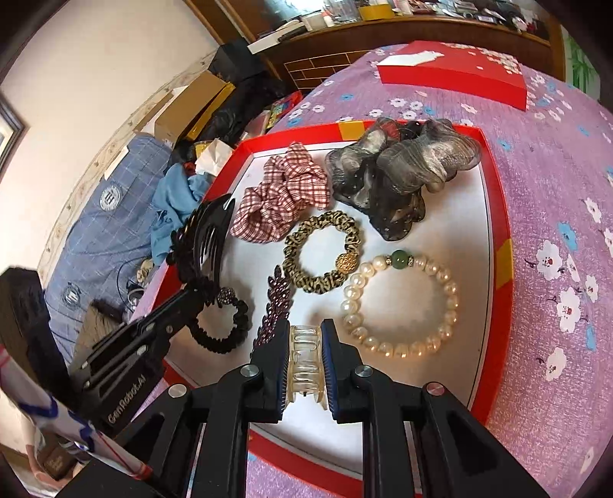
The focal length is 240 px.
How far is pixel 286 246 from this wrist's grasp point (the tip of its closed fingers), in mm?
67

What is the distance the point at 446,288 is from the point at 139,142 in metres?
1.330

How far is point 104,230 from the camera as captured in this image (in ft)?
2.753

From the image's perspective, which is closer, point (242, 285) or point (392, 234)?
point (392, 234)

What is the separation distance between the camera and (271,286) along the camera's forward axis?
156mm

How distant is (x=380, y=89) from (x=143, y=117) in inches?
51.59

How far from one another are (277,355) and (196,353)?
132 millimetres

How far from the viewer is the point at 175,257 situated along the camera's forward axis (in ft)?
0.623

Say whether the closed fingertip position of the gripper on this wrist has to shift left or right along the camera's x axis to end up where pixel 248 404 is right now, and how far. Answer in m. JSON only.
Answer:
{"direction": "left", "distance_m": 0.018}

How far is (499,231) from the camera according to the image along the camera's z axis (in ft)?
0.354

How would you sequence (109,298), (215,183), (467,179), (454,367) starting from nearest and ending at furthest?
(454,367), (467,179), (215,183), (109,298)

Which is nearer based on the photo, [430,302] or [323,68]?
[430,302]

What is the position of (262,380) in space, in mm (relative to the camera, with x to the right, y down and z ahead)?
(-14, 40, 73)

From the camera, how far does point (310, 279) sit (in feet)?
0.513

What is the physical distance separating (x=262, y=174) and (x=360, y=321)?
0.647 ft

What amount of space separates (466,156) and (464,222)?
54mm

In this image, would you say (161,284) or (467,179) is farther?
(161,284)

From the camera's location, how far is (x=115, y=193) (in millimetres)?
838

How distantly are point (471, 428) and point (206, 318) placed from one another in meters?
0.200

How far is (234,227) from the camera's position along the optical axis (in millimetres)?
179

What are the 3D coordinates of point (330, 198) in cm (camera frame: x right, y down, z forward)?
(2.3, -5.4, 18.4)

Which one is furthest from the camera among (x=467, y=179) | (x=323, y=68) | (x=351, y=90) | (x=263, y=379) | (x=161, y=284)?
(x=323, y=68)

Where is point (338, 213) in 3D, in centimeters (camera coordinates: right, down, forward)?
(2.6, -3.8, 16.8)

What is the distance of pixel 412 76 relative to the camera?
23.7 centimetres

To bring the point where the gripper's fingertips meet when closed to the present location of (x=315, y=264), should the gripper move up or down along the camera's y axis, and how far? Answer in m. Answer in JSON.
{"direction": "up", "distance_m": 0.037}

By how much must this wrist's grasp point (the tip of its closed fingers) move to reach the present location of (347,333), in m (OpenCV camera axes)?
(0.026, 0.005, 0.006)

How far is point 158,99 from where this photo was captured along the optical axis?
36.48 inches
